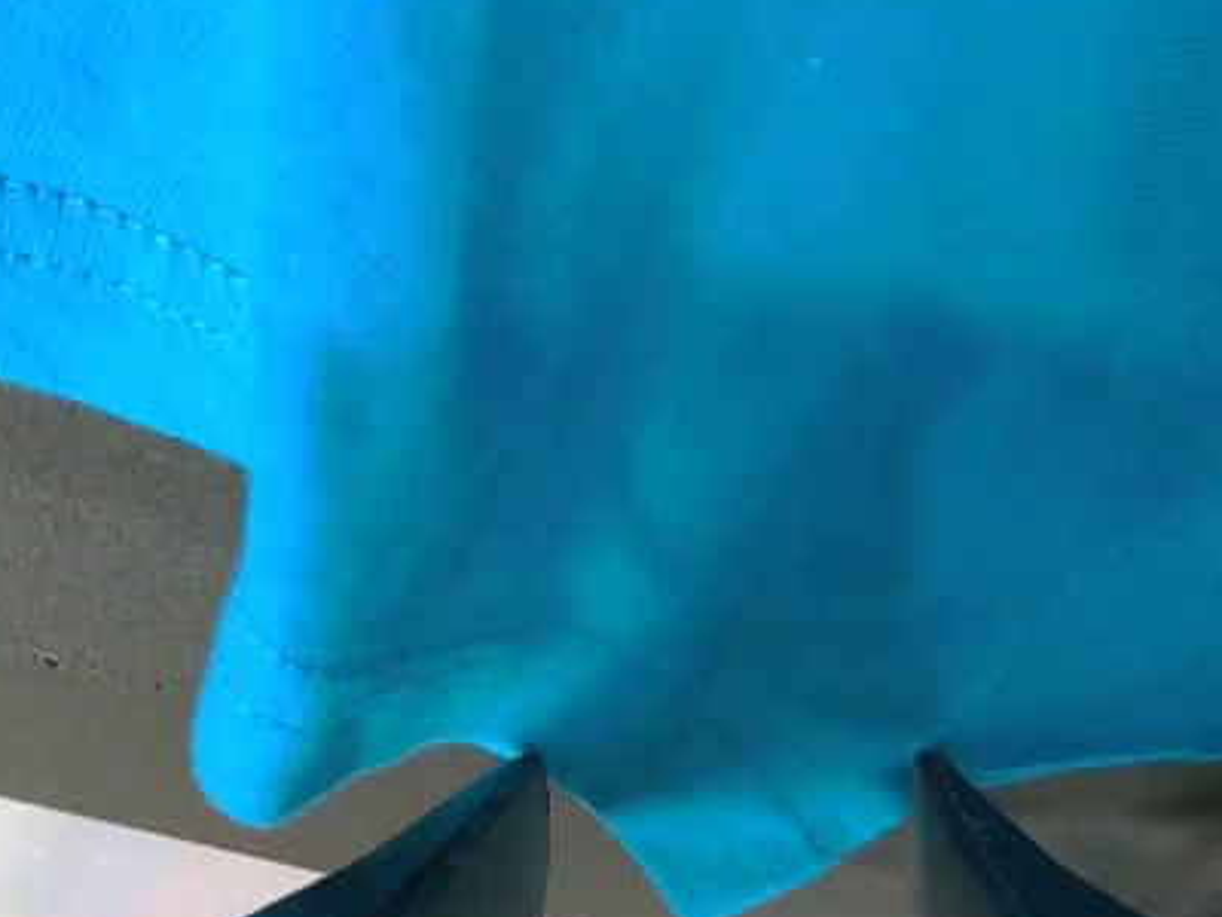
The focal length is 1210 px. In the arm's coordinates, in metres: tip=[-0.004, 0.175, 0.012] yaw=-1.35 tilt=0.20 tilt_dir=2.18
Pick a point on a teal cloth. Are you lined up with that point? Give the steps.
Teal cloth: at (774, 353)
Going straight down, the gripper lands at: (724, 788)
Offset right in the picture ≈ 0.006 m
Offset up in the picture ≈ 0.067 m
Picture right, in the arm's axes = (cos(yaw), sin(yaw)) = (cos(-1.35), sin(-1.35)) = (0.219, -0.976)
Picture up, in the arm's axes = (-sin(yaw), cos(yaw)) = (0.976, 0.219)
Move = offset right · picture right + offset up · picture up = 0.006 · (0.219, -0.976) + 0.067 · (0.976, 0.219) = (0.067, 0.009) m
Target = tip + move = (-0.004, 0.175) + (0.067, 0.009) = (0.063, 0.184) m
Distance to move = √(0.067² + 0.009²) = 0.068 m
Lined up (within 0.02 m)? 0.068 ≥ 0.02, so no
